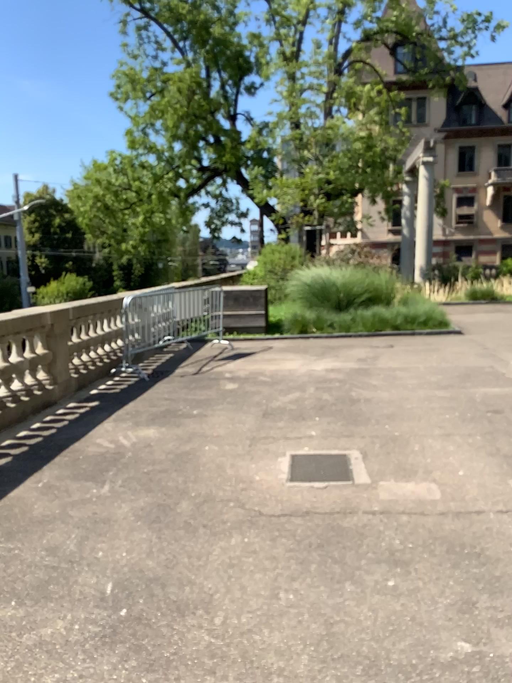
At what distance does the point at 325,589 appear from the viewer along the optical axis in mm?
2521

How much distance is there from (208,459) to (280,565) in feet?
5.24

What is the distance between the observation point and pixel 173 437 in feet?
15.8

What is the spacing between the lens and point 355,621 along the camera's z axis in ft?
7.50

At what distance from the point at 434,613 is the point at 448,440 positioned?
2089mm

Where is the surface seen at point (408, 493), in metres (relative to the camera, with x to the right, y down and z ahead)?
(0.94, 0.98, 3.42)

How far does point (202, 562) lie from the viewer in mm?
2803

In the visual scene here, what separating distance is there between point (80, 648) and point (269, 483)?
173 cm

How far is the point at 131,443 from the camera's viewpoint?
15.6 feet

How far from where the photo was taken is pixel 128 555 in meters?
2.92

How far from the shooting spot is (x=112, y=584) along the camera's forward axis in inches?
105

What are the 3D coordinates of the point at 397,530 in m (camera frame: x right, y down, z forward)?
(0.76, 1.06, 3.00)

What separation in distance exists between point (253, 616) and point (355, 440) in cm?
224

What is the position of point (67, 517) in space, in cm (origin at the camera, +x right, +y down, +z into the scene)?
(-115, 112, 340)

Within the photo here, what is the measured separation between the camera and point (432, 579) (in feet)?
8.36

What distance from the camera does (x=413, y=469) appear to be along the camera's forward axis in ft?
12.3
